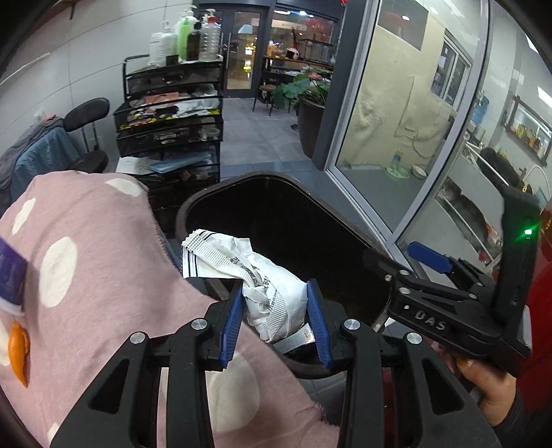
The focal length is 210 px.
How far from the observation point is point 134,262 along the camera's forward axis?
0.17 metres

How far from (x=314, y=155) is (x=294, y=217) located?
1.47m

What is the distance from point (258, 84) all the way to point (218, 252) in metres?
4.34

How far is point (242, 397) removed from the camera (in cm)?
11.2

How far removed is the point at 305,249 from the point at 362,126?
1.43 meters

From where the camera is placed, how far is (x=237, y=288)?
0.11m

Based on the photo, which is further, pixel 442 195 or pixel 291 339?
pixel 442 195

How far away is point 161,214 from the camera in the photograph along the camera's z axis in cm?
68.6

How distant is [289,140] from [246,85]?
220.3 cm

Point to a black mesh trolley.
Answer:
(171, 114)

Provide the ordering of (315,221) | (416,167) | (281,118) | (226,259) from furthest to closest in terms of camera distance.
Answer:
(281,118), (416,167), (315,221), (226,259)

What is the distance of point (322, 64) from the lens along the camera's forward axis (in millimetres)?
3130

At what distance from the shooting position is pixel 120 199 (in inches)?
8.85

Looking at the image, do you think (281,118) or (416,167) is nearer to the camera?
(416,167)

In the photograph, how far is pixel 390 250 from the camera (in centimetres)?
113.4

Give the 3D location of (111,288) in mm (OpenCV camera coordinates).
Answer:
(-133, 46, 127)

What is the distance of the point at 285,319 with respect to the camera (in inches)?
4.23

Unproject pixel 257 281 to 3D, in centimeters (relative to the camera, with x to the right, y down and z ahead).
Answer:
(-1.0, 2.8, 11.4)
